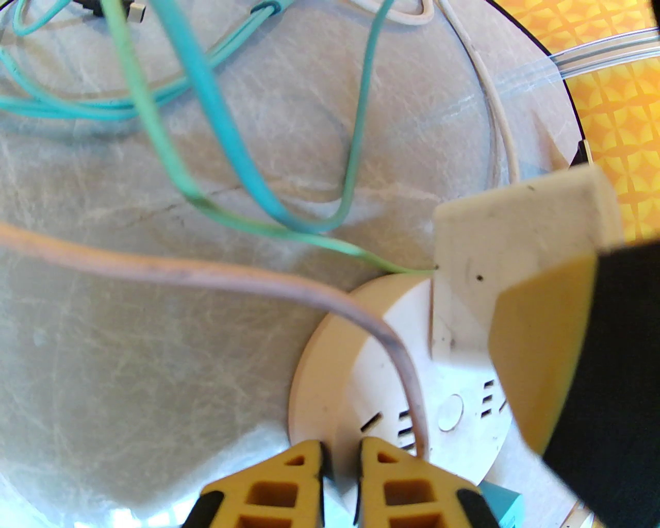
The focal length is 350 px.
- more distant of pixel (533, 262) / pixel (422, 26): pixel (422, 26)
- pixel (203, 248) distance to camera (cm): 9
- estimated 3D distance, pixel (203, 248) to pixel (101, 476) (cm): 7
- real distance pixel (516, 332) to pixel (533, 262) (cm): 2
